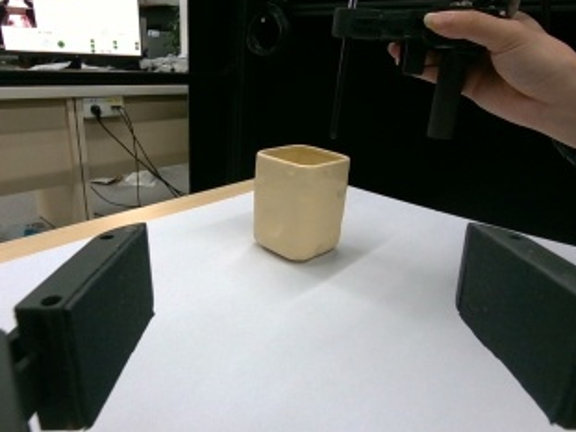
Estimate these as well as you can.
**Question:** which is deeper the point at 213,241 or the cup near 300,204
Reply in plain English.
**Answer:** It's the point at 213,241.

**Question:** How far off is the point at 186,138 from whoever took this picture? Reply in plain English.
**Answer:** About 187.7 centimeters from the camera.

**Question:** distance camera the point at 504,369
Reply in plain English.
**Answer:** Roughly 30.9 centimeters.

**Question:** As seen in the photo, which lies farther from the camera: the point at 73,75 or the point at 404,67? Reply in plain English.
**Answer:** The point at 73,75 sits farther back.

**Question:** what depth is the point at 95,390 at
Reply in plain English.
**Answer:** Roughly 7.2 centimeters.

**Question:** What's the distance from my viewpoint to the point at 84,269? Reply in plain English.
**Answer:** The point at 84,269 sits about 7.4 centimeters away.

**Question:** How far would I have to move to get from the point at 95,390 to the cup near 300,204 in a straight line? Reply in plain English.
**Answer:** About 34.3 centimeters.

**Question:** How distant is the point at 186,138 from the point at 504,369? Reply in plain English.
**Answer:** ~176.3 centimeters

